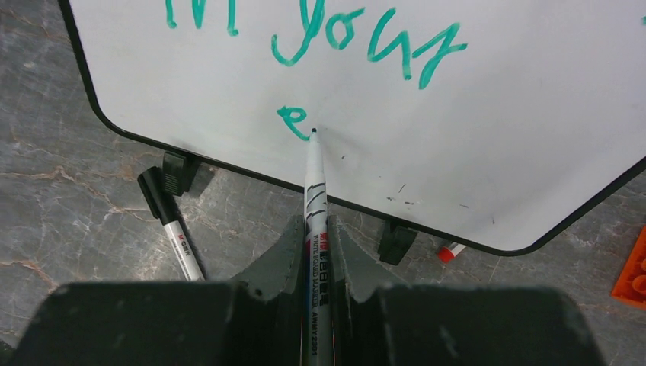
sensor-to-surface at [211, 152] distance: 8.3 in.
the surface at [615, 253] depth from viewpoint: 9.8 in.
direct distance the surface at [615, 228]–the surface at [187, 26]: 12.8 in.
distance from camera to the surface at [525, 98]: 5.9 in.
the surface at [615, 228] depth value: 9.9 in.
